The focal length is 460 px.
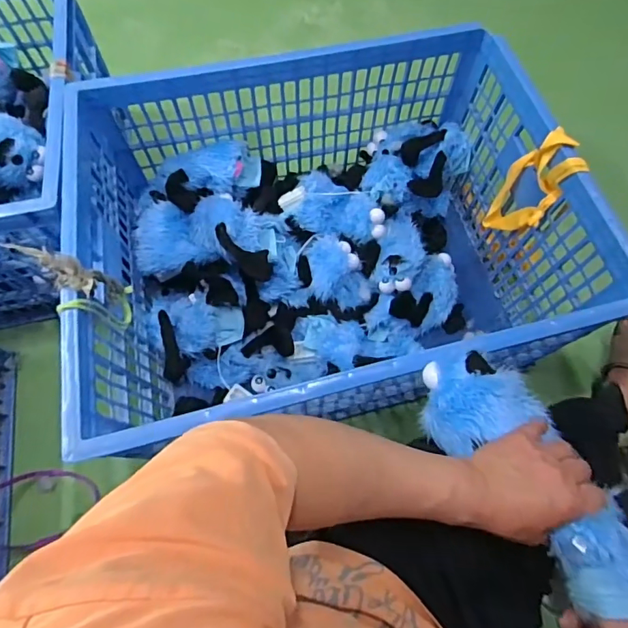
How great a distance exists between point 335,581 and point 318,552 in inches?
1.56

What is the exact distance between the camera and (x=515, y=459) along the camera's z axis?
18.65 inches

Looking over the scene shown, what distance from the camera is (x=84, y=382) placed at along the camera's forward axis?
635 mm

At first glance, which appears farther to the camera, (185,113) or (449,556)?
(185,113)

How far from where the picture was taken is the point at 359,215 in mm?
1023

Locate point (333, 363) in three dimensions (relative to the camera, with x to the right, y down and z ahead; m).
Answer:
(0.043, 0.092, 0.964)

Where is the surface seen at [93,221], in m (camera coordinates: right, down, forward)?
(-0.365, -0.159, 0.770)

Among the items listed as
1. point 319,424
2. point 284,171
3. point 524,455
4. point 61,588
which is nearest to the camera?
point 61,588

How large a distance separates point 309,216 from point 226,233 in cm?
19.8

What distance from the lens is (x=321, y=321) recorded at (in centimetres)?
99.6

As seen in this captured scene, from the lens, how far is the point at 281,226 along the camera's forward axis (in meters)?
0.99

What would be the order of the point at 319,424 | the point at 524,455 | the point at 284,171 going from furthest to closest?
the point at 284,171, the point at 524,455, the point at 319,424

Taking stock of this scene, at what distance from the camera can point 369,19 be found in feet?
4.49

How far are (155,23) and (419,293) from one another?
1.22 metres

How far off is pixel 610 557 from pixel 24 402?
1055 millimetres

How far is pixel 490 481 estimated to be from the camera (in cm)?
46.2

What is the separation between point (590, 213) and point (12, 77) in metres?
1.20

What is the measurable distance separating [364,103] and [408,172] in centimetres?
18.8

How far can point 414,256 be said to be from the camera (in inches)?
39.10

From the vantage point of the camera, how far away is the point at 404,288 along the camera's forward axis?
992 mm

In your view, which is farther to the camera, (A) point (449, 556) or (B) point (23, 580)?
(A) point (449, 556)

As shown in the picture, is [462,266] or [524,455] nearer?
[524,455]

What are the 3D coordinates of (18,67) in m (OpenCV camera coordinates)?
(-0.673, -0.567, 1.003)
